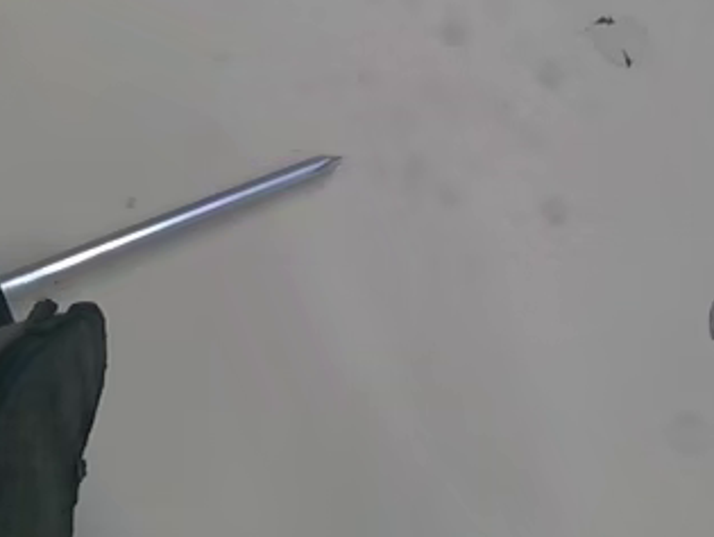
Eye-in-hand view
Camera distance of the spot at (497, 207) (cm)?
20.5
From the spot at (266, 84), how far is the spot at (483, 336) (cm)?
7.4
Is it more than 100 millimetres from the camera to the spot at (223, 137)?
yes
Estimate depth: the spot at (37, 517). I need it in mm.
77
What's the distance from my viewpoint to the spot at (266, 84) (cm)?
19.9
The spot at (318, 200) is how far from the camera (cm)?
19.4
